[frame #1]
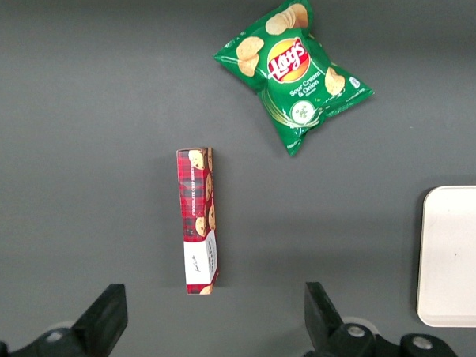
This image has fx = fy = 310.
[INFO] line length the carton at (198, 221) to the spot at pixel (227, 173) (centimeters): 12.0
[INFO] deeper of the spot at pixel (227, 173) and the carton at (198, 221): spot at pixel (227, 173)
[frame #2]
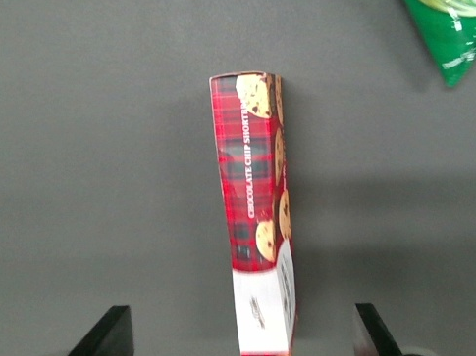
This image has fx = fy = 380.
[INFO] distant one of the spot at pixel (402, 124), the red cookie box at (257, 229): spot at pixel (402, 124)
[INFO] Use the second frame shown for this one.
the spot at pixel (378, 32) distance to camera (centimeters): 32.0
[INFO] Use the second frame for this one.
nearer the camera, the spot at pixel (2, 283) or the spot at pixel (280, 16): spot at pixel (280, 16)
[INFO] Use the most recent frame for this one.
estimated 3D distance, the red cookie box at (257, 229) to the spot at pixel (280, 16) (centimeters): 18.8
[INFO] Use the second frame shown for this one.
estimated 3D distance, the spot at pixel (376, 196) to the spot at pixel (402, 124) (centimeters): 6.9
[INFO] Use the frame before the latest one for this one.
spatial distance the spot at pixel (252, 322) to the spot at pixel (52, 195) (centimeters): 44.7
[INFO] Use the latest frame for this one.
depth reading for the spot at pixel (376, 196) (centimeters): 34.8
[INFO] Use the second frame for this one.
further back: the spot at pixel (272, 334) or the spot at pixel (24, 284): spot at pixel (24, 284)
